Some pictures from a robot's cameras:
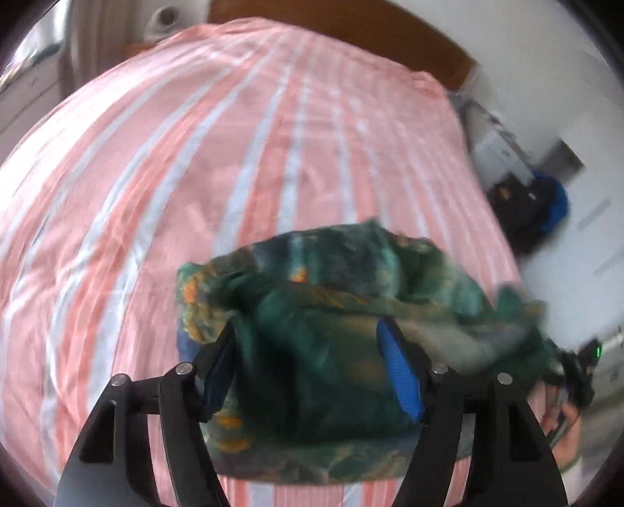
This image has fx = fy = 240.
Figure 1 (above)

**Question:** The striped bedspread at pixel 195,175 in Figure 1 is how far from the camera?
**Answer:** around 33 centimetres

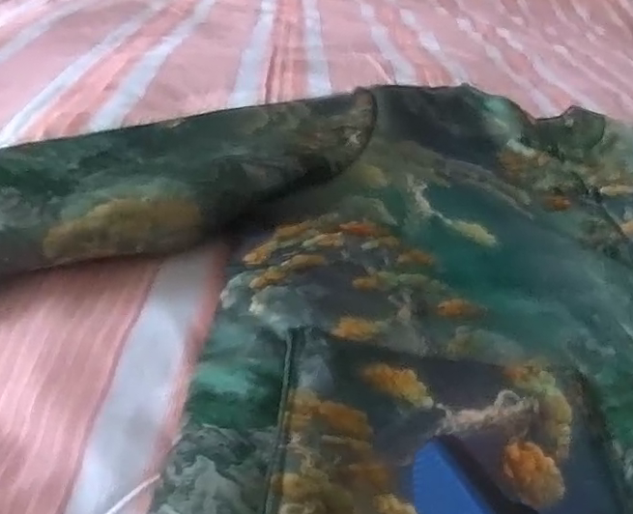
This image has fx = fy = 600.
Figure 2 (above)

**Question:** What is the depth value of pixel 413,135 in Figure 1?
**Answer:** around 81 centimetres

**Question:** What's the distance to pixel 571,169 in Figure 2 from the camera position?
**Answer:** around 48 centimetres

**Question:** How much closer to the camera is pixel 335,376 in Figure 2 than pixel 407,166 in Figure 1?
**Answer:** 41 centimetres

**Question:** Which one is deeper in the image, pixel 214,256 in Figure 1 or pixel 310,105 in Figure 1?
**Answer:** pixel 310,105 in Figure 1

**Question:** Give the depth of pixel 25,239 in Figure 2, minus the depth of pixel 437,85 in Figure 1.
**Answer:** -82 centimetres

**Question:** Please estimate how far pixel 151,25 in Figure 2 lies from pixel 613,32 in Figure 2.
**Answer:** around 118 centimetres

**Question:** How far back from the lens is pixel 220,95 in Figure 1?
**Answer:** around 48 centimetres

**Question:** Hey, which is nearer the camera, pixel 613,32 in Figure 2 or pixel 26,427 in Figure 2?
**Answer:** pixel 26,427 in Figure 2

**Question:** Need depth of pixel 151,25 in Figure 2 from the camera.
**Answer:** around 81 centimetres

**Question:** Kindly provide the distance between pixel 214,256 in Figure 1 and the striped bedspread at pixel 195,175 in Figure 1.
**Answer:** around 15 centimetres

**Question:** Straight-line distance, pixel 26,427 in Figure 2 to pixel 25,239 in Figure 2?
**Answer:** around 10 centimetres

